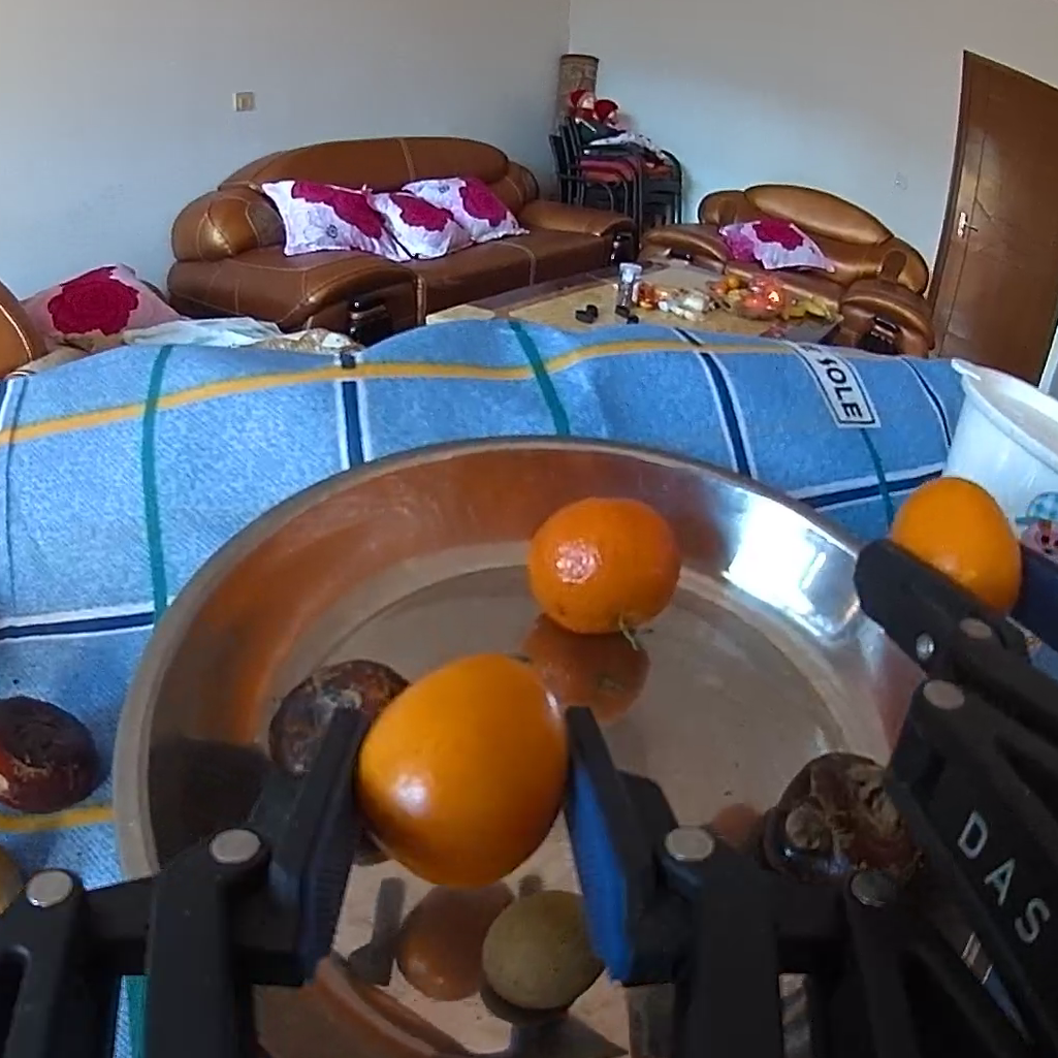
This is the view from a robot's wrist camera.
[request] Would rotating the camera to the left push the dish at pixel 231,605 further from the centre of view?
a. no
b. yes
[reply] a
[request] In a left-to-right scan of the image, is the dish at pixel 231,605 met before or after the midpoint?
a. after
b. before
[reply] b
